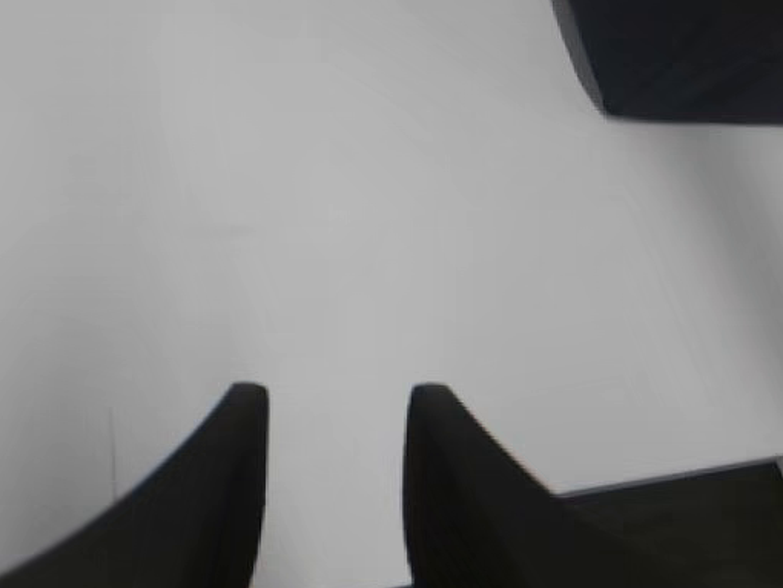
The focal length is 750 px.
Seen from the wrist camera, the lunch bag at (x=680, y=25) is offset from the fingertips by 17 cm right.
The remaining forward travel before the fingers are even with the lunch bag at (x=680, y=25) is 30 cm.
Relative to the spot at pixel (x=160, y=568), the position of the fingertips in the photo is higher.
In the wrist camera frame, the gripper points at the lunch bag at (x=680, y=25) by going up.
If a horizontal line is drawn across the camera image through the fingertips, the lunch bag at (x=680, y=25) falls above it.
